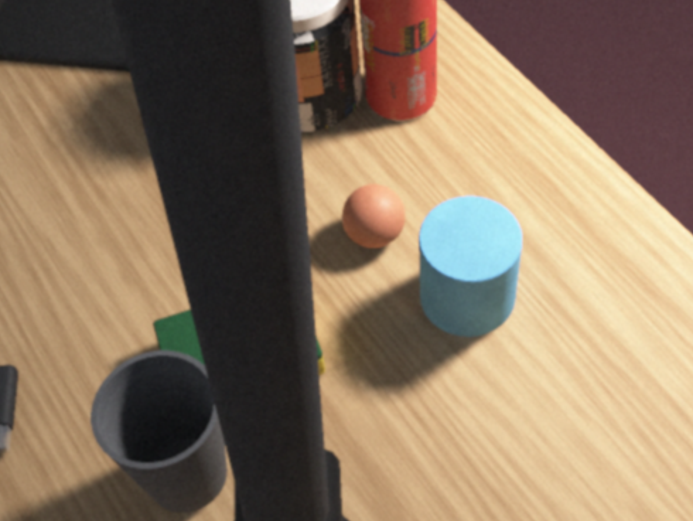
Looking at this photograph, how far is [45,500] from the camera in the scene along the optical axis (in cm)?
67.7

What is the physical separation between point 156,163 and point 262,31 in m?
0.06

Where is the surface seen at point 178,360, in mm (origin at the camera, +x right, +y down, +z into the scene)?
(-92, 55, 620)

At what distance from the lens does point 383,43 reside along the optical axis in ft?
2.45

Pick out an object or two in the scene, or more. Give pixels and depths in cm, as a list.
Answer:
- cylinder [468, 265]: 66.5 cm
- can [399, 27]: 73.2 cm
- ball [374, 215]: 72.6 cm

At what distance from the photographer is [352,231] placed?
2.412 ft

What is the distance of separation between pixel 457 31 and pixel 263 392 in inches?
21.11

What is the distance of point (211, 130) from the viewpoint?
27.1 cm

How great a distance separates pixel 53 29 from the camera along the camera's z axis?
87.8 cm

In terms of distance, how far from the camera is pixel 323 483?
498 mm

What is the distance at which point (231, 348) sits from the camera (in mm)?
364

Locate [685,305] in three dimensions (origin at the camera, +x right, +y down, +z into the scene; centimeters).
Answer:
(22.1, 2.9, 71.8)

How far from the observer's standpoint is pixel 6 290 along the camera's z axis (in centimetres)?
76.0
